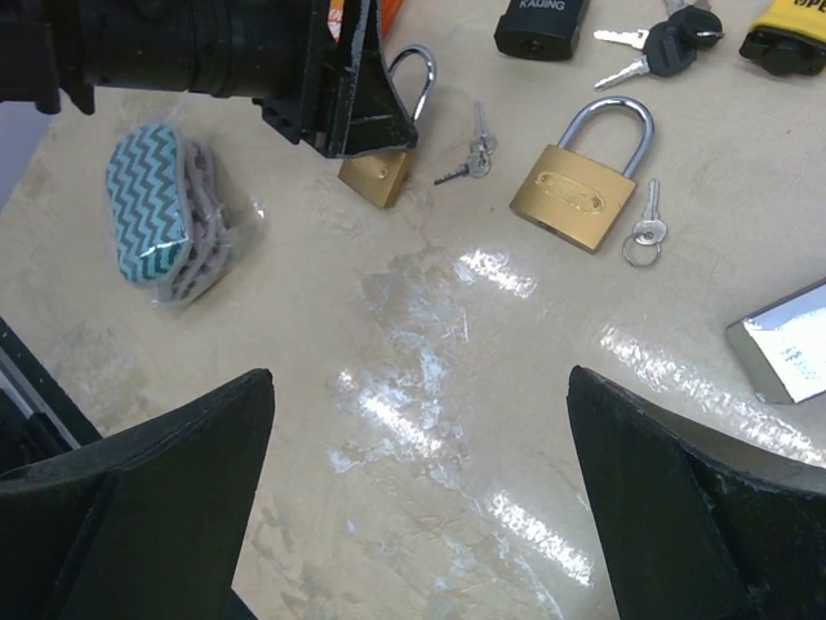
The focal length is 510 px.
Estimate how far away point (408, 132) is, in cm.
35.6
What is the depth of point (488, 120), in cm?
37.9
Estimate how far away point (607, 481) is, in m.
0.117
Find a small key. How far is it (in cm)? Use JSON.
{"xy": [649, 231], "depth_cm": 32.3}
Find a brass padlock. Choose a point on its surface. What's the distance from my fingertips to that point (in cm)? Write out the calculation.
Where the fingertips would meet: at (418, 379), depth ≈ 14.9 cm
Brass padlock: at (572, 194), depth ≈ 33.1 cm
Forward = object depth - fingertip depth = 33.1 - 14.9 = 18.2 cm
Right of the fingertips ≈ 9.9 cm
Down from the fingertips ≈ -9.8 cm
Total distance = sqrt(forward^2 + right^2 + down^2) = sqrt(18.2^2 + 9.9^2 + (-9.8)^2) = 22.9 cm
